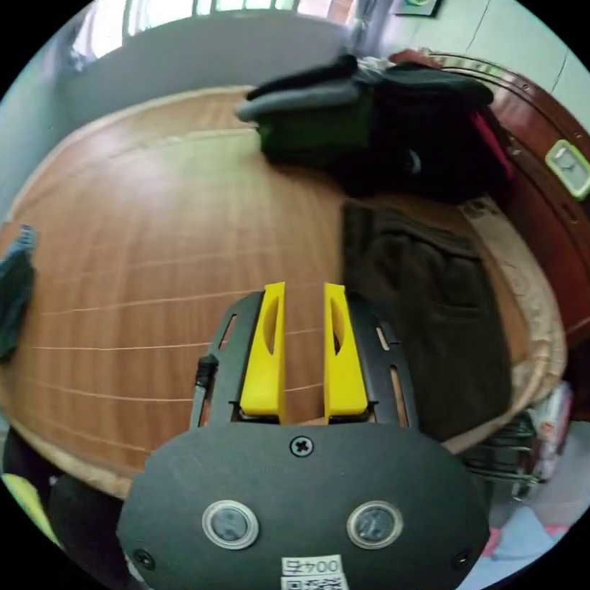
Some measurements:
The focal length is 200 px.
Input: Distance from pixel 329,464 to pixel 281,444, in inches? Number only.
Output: 0.5
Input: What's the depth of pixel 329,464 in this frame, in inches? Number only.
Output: 1.6
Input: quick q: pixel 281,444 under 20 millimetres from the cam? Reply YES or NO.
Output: NO
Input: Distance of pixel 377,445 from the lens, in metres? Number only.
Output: 0.043
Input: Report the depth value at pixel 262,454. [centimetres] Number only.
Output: 4.3
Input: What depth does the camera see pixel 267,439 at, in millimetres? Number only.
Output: 46
